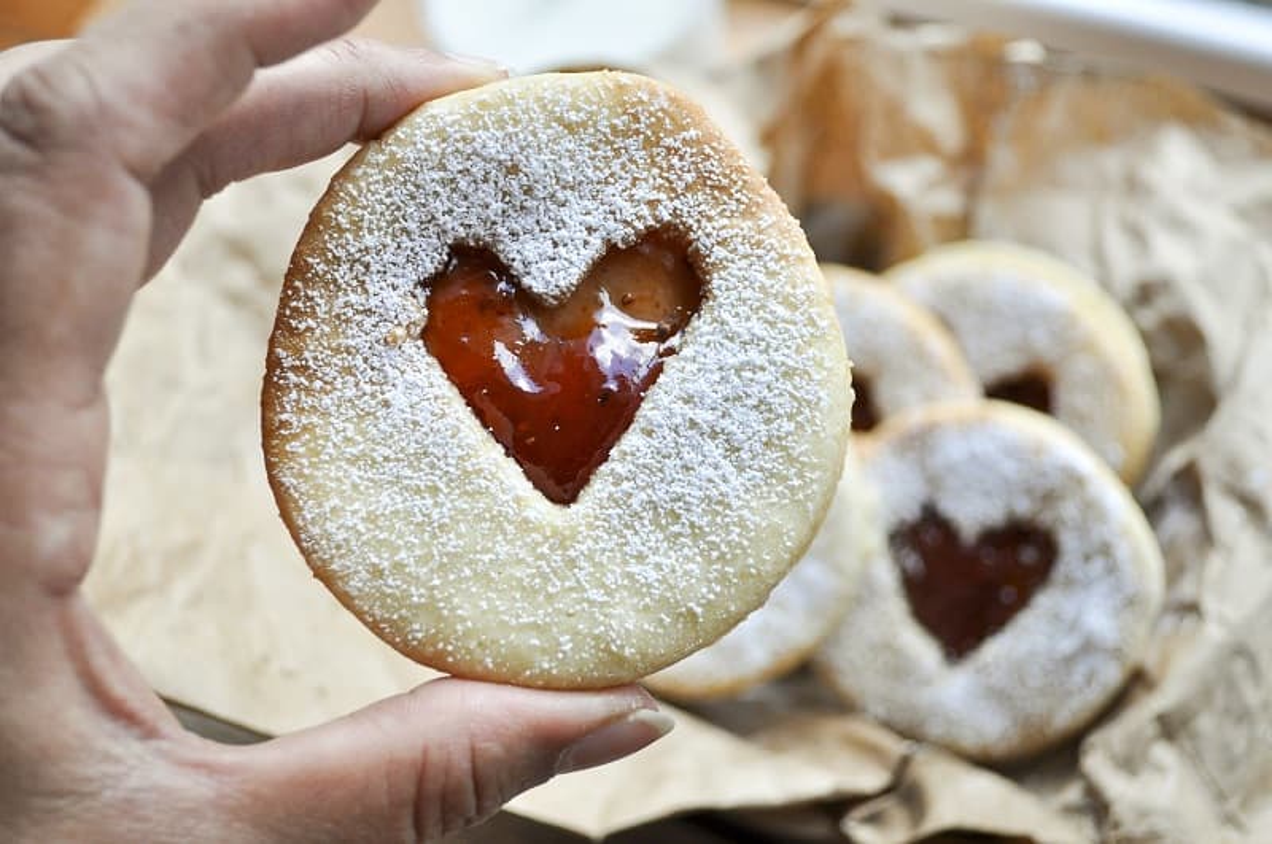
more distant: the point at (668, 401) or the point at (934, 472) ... the point at (934, 472)
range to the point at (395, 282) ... 22.0 cm
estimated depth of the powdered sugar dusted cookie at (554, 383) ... 21.6 cm
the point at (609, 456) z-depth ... 21.6 cm
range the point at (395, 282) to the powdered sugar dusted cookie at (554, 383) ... 2.3 cm
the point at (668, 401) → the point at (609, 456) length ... 1.0 cm
